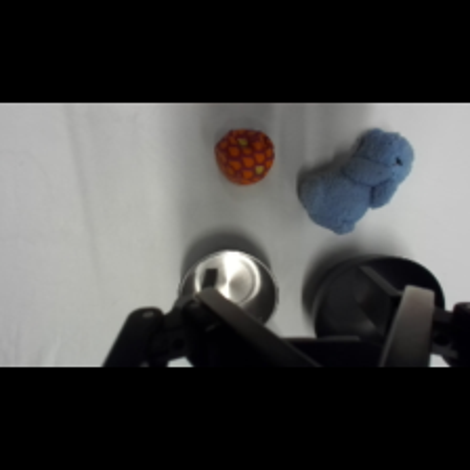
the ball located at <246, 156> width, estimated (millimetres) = 65
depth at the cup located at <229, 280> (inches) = 14.8
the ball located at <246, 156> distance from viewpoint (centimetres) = 28.8
